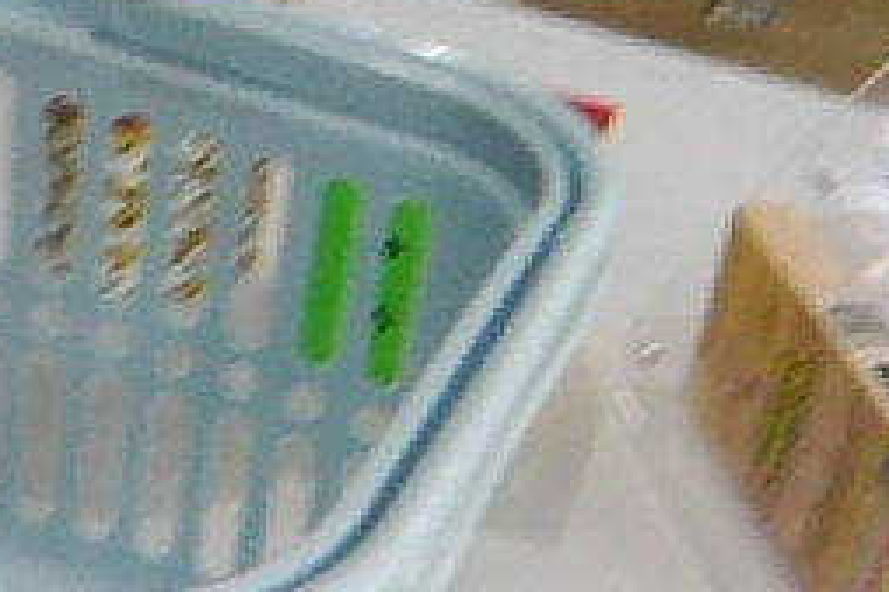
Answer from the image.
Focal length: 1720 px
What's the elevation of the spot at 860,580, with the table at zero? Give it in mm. 36
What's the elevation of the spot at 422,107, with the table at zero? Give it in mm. 179
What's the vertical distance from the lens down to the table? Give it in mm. 361
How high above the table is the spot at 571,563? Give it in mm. 0
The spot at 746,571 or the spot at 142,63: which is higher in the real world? spot at 142,63
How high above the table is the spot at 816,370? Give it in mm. 72
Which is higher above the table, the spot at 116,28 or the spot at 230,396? spot at 116,28
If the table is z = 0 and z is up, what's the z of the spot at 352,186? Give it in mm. 154
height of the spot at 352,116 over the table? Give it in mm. 171
